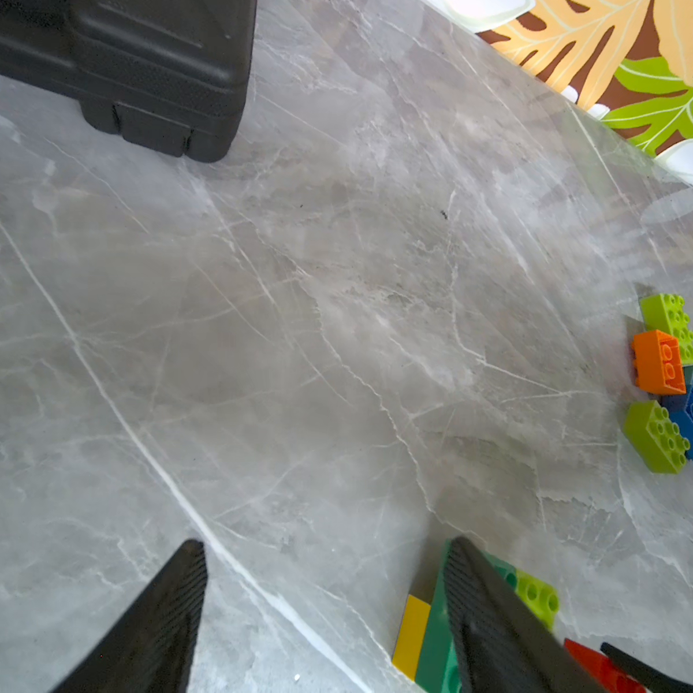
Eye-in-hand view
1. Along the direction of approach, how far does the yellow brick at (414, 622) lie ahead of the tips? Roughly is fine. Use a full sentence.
Depth-wise, along the approach, the yellow brick at (414, 622) lies in front of the fingers by 6 centimetres.
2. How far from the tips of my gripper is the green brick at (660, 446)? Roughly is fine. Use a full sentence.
The green brick at (660, 446) is located 35 centimetres from the end effector's fingertips.
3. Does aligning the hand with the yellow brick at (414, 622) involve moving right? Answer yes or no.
Yes
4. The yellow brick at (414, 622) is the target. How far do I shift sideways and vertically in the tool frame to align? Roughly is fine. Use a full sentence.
Aligning the claw with the yellow brick at (414, 622) in the tool frame takes 5 centimetres to the right and 13 centimetres down.
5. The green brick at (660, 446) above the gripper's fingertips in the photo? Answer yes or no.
Yes.
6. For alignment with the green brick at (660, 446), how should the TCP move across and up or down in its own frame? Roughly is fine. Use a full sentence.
To line the gripper up with the green brick at (660, 446) in its own frame, it should move 27 centimetres to the right and 12 centimetres down.
